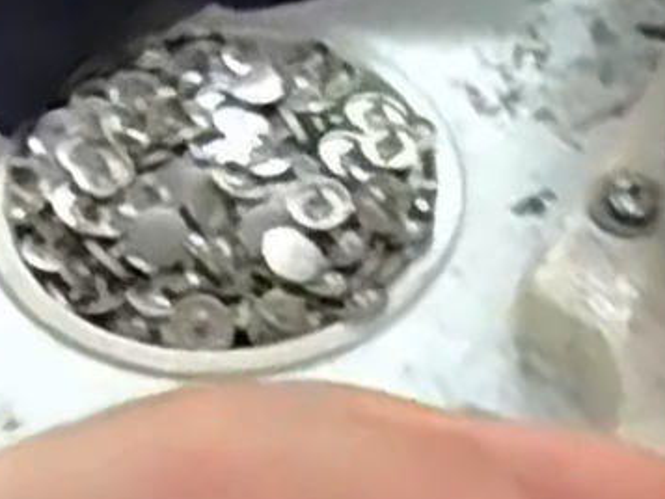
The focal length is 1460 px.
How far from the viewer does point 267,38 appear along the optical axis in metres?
0.404

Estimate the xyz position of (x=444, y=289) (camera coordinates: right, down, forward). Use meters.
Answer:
(0.027, 0.010, 0.353)

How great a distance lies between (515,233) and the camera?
367mm

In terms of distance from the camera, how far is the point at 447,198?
0.371 metres

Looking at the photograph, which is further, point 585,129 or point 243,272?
point 585,129

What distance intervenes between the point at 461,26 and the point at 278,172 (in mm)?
82

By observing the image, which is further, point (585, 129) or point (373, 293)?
point (585, 129)

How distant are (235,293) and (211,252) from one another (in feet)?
0.038

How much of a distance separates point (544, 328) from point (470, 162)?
2.29 inches

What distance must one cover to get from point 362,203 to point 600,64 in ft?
0.289

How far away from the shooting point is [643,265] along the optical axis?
33.6 cm

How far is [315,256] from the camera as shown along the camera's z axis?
35.5 centimetres

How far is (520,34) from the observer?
1.357ft

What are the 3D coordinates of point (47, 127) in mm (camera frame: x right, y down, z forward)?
(-74, -32, 376)

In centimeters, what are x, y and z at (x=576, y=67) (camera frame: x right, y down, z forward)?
(6.5, -4.9, 40.6)

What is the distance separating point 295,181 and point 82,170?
54 mm

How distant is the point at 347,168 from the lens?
1.208ft

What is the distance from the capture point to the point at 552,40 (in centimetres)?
41.3

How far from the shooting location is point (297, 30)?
0.409 meters

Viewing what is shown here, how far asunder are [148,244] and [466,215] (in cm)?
8.0
